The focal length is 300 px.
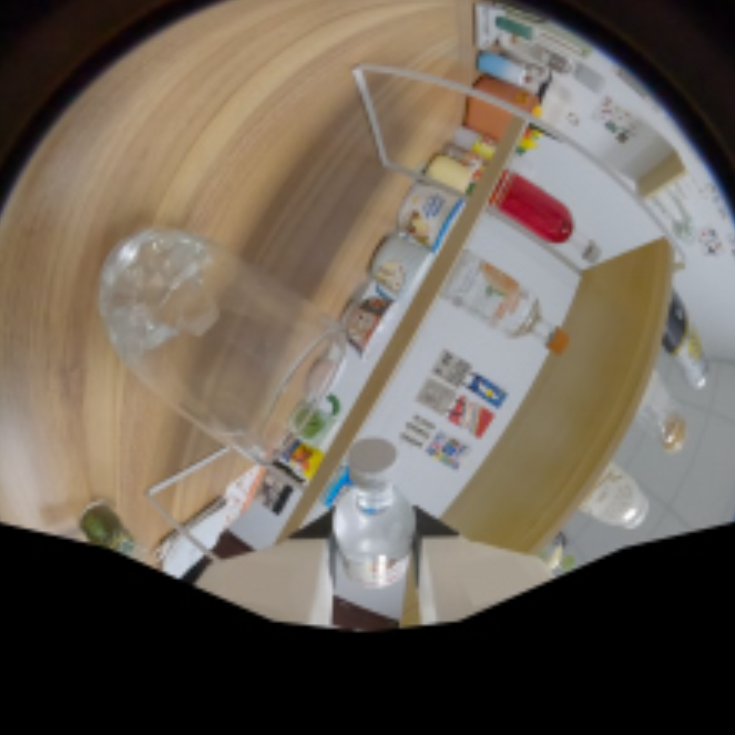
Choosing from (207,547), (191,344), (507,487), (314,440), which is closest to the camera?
(191,344)

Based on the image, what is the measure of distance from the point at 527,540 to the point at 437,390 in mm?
1831

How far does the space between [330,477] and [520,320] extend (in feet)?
0.517

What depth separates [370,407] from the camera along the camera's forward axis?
166 mm

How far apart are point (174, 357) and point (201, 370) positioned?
0.53 inches

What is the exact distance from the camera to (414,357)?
6.474ft

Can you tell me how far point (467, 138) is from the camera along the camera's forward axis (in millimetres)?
502

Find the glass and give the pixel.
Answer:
(211,354)

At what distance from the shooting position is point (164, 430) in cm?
22.5

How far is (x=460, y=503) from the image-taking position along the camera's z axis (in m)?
0.333

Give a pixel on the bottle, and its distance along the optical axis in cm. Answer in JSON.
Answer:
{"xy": [374, 527], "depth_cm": 9.8}

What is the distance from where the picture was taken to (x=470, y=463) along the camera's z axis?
1967mm

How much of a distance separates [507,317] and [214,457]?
1.264ft

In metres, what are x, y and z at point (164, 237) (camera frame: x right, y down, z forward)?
(-0.090, -0.058, 0.095)

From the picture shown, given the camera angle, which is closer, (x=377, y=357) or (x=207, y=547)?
(x=207, y=547)

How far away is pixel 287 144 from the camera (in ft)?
0.568

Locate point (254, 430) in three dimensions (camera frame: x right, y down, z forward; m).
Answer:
(-0.034, 0.019, 0.082)

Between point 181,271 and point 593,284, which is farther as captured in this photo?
point 593,284

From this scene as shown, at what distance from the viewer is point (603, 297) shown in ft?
0.746
